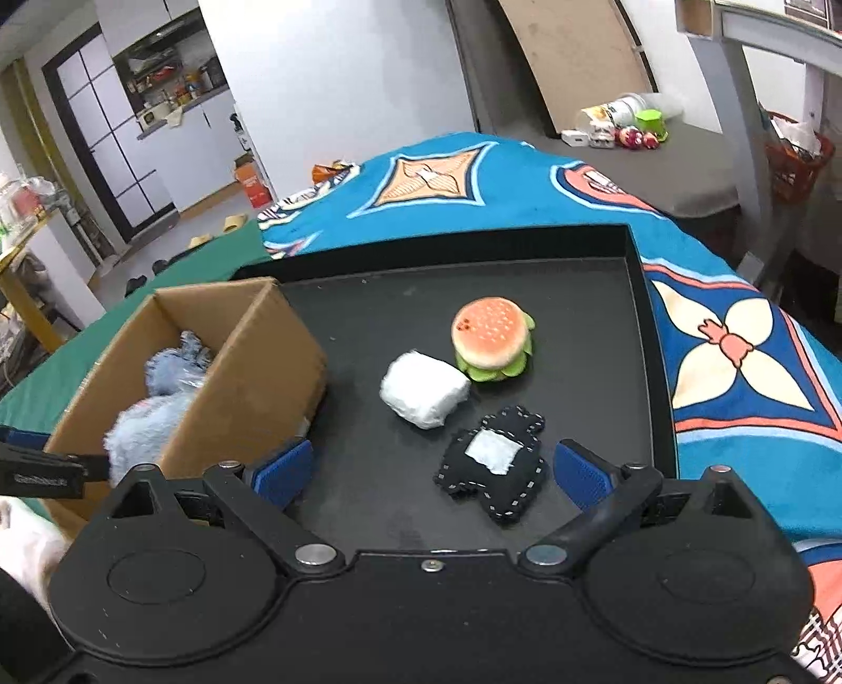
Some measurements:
Operator: So if the black tray seen at (375,302) were to go to where the black stitched fabric toy seen at (495,459) is, what's that move in the camera's left/right, up/down and forward/back? (in cm) Round it. Positive means right and down and forward.
Robot: [8, 10, -14]
Operator: In camera-relative terms, what left/right, up/down and forward/back movement carries the burger toy seen at (489,331) to the position of the black tray seen at (375,302)? (in cm) Round it. Count right and down and forward as positive.
Robot: [-8, -3, 10]
Operator: Is the width of the burger toy seen at (489,331) smaller than 10 cm?
Robot: yes
